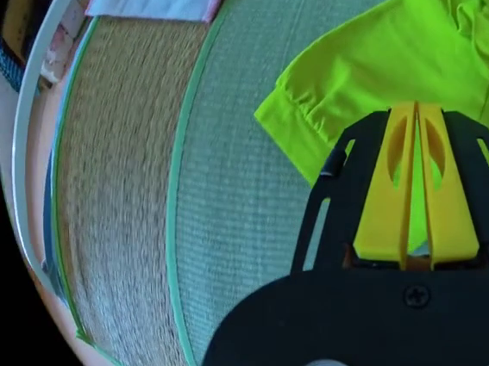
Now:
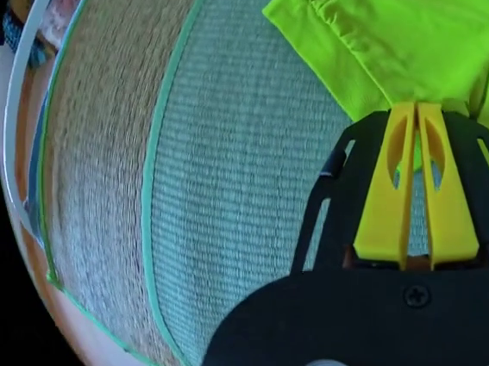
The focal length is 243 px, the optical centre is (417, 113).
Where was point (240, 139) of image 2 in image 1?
[249, 236]
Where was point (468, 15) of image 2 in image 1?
[449, 97]
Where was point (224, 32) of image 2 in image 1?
[219, 132]
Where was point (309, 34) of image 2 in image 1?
[298, 140]
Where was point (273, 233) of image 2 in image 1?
hidden
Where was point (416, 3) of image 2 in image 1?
[398, 93]
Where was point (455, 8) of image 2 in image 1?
[436, 92]
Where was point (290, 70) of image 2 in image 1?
[286, 172]
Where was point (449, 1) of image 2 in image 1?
[430, 85]
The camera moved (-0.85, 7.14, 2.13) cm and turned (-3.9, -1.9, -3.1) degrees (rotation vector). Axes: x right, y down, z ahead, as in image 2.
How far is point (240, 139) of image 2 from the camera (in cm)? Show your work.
Match in image 1: (249, 236)
Lens distortion: too large to triangulate
Depth by eye ≈ 16.6 cm
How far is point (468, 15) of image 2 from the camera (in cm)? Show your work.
Match in image 1: (449, 97)
Lens distortion: too large to triangulate
Depth by eye ≈ 24.4 cm
